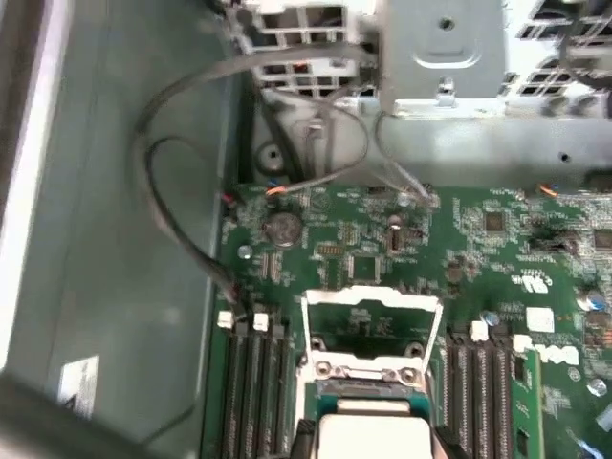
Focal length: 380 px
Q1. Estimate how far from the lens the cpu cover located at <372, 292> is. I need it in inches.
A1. 6.4 inches

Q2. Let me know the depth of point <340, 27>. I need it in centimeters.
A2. 18.3 centimeters

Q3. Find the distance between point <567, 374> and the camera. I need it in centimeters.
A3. 20.0 centimeters

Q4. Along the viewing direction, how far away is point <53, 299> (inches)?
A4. 4.2 inches

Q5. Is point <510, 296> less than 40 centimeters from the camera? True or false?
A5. True

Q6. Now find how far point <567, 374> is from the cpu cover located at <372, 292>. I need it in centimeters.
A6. 12.8 centimeters

